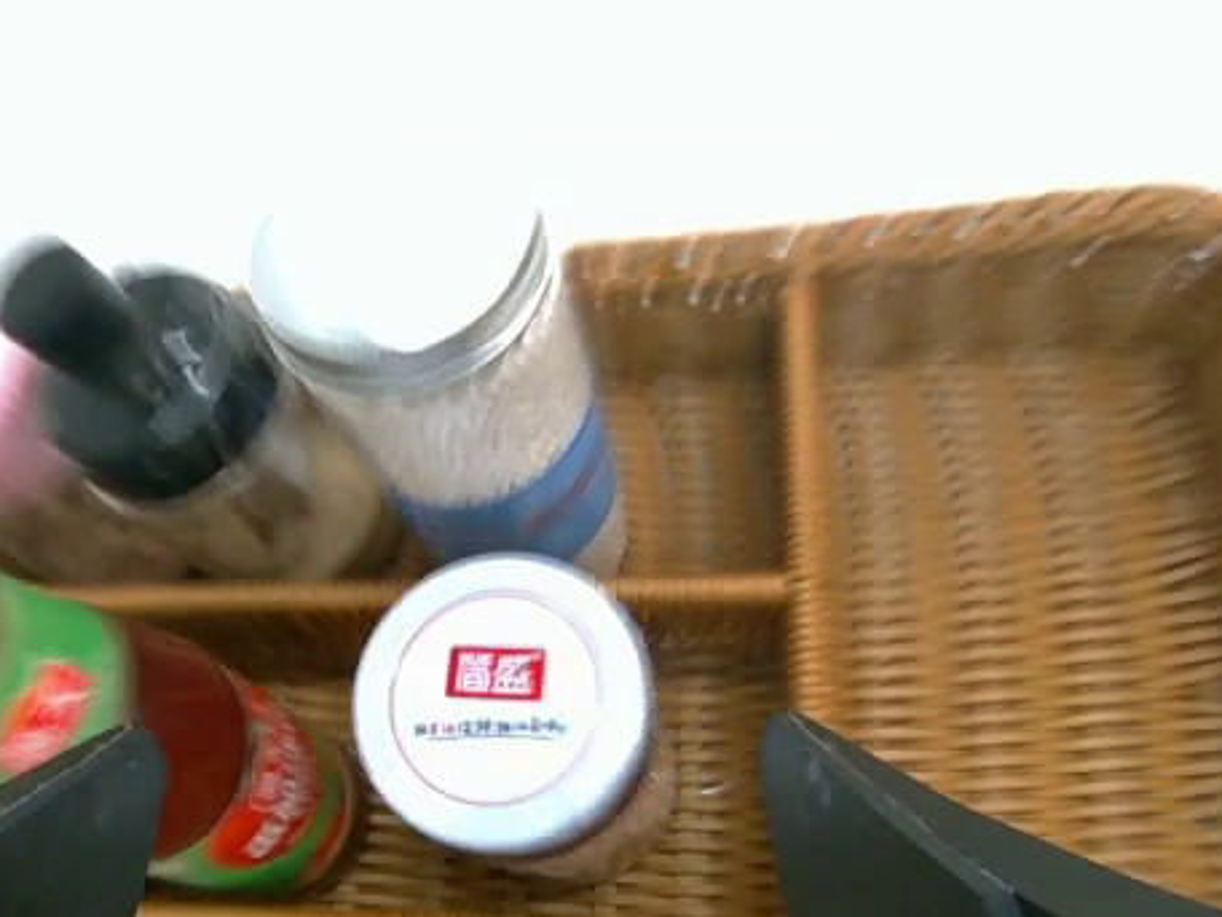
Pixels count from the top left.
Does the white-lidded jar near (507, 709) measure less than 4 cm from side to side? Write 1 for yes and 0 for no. 0
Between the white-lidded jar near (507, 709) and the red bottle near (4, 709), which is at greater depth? The white-lidded jar
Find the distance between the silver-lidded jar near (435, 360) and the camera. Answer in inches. Approx. 7.5 in
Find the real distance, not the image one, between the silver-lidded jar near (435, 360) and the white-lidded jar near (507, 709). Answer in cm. Approx. 7.1 cm
